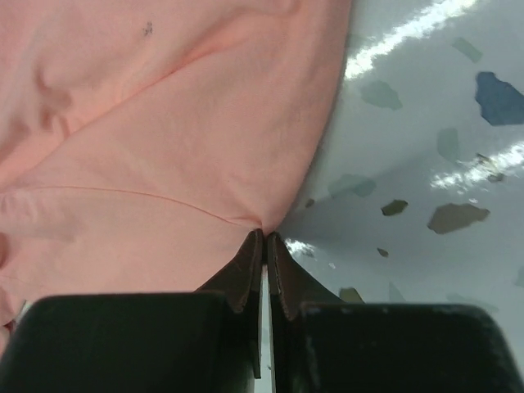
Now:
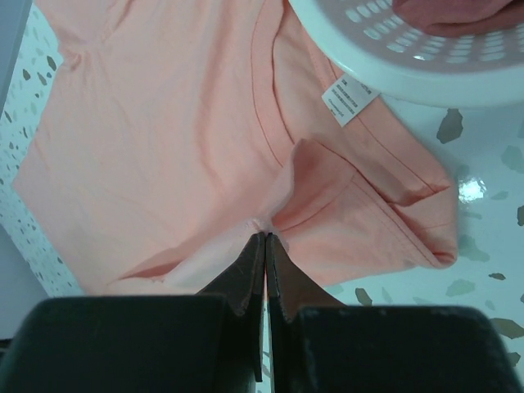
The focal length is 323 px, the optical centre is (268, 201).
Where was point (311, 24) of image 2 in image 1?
out of view
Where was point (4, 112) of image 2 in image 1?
out of view
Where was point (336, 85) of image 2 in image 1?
out of view
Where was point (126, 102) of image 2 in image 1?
out of view
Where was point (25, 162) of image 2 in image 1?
out of view
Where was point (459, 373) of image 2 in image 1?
on the gripper
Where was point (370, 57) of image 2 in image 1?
out of view
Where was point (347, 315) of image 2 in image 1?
on the gripper
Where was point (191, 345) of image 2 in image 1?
on the gripper
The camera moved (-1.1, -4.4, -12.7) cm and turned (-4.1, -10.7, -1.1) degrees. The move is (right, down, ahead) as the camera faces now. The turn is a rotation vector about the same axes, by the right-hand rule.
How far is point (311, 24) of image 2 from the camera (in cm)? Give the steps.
In image 1: out of view, so can't triangulate
Estimated depth ≈ 12.4 cm
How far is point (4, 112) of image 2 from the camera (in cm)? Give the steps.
In image 1: out of view, so can't triangulate
Estimated depth ≈ 51.3 cm
